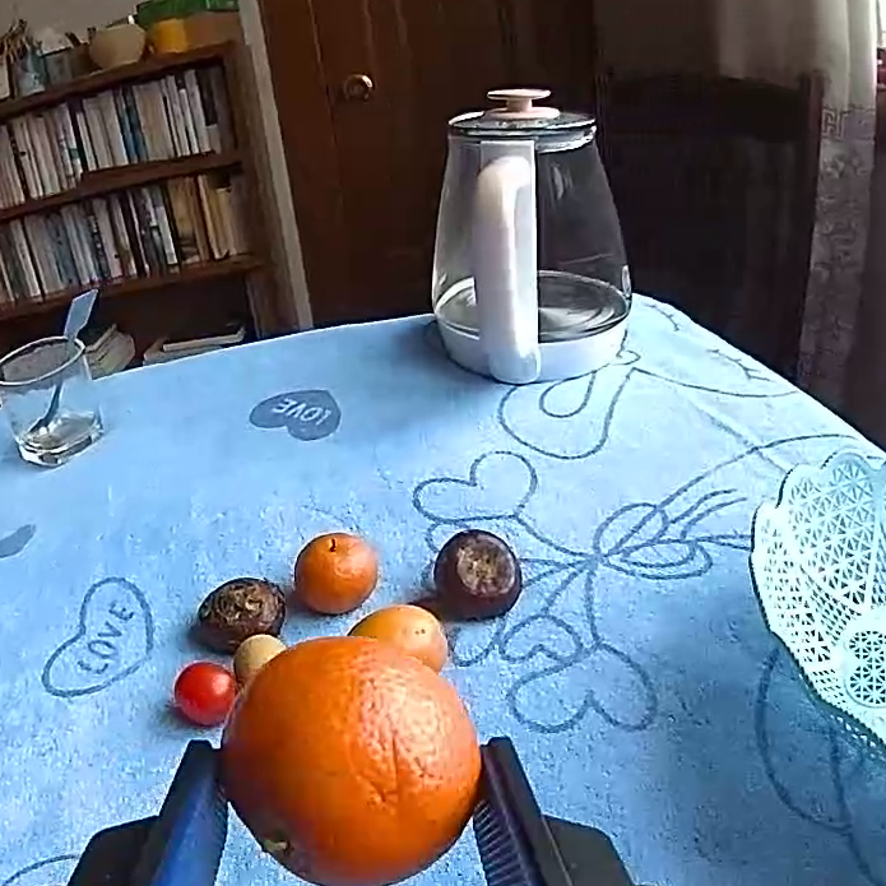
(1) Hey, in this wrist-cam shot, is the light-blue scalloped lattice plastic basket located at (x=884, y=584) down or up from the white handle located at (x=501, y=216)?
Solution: Down.
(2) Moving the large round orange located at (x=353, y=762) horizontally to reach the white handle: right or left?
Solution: Right.
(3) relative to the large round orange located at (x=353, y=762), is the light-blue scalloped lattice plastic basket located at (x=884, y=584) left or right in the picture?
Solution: Right.
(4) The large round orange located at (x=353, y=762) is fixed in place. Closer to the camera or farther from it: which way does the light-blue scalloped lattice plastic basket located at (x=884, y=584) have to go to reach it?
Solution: Closer.
